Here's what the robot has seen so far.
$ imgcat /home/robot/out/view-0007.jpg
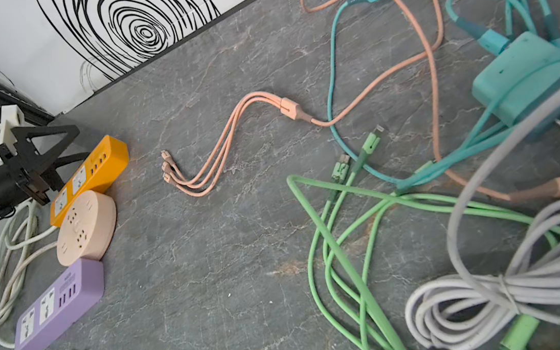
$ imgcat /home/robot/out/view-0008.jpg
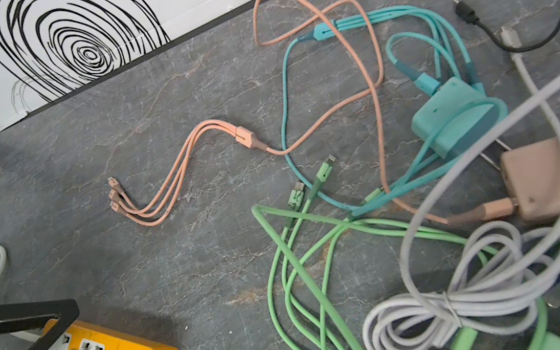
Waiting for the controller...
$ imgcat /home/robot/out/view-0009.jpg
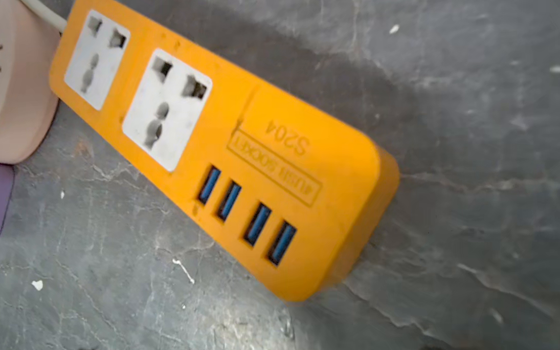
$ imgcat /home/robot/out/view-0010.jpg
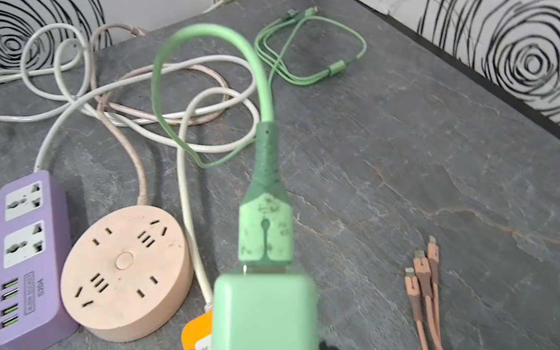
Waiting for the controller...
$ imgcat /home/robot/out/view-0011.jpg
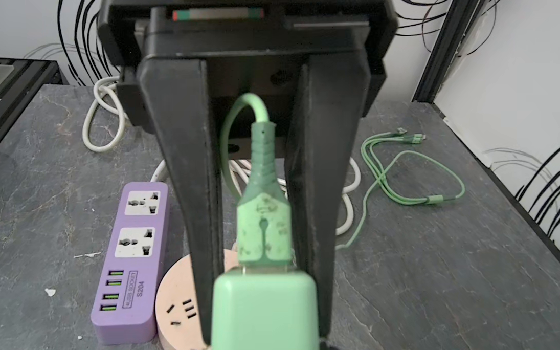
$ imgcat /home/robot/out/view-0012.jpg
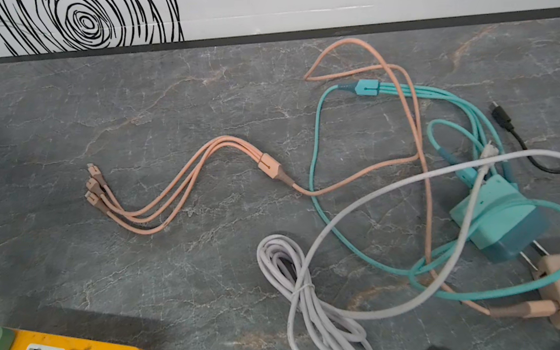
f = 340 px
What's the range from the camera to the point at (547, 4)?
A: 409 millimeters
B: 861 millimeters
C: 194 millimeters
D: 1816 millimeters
A
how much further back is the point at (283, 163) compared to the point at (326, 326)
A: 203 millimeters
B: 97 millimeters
B
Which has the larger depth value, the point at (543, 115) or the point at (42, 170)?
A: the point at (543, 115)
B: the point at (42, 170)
B
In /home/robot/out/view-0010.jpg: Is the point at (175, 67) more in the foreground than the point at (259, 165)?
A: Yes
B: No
B
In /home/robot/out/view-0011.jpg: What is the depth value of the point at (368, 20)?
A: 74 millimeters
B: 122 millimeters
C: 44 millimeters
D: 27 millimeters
B
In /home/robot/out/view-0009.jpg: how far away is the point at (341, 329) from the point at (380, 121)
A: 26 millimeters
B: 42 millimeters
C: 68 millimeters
C
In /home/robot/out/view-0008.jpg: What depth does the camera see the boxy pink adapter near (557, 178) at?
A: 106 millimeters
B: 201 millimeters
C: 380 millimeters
B
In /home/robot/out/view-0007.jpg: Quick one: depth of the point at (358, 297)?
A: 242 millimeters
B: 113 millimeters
A
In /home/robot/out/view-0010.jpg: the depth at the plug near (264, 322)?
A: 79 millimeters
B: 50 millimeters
A
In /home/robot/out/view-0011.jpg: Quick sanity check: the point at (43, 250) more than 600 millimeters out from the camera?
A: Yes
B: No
B
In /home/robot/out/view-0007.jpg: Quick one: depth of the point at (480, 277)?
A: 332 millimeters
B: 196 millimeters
B
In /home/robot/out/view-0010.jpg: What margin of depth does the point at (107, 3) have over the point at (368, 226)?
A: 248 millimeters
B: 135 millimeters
A
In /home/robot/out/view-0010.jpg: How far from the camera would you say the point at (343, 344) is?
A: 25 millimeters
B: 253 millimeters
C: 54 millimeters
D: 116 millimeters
B
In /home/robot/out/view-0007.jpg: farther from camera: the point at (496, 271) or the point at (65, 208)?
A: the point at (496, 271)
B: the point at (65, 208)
B
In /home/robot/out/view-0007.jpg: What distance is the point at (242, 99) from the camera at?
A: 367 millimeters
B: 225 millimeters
A
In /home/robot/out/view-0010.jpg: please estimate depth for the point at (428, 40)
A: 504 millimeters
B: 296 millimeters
A
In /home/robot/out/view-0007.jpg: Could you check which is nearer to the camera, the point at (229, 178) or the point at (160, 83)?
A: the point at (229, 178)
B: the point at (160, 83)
A
